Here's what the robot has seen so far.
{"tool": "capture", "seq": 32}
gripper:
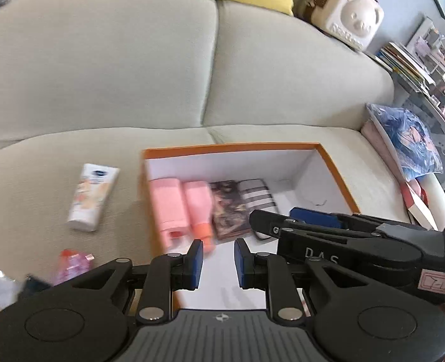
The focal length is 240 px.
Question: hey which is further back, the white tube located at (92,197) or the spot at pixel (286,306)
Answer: the white tube located at (92,197)

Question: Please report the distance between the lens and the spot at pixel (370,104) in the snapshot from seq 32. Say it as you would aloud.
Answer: sixty-nine centimetres

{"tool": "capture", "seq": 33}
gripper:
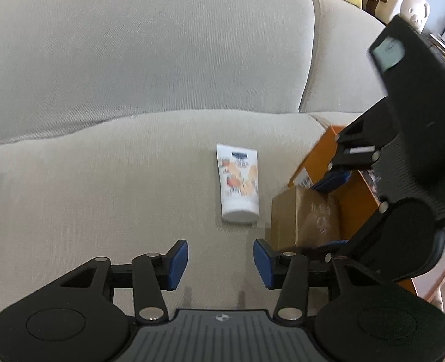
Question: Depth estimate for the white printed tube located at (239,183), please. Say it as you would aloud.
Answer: twenty-five centimetres

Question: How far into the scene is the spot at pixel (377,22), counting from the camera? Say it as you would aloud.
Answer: forty-three centimetres

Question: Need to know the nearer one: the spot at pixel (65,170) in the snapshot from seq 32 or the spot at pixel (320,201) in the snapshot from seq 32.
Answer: the spot at pixel (65,170) in the snapshot from seq 32

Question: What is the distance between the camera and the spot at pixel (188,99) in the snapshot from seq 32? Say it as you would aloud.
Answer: forty-six centimetres

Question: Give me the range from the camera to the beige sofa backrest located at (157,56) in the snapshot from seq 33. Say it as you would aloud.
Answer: thirty-one centimetres

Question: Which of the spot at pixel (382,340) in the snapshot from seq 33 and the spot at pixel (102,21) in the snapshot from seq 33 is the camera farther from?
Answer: the spot at pixel (102,21) in the snapshot from seq 33

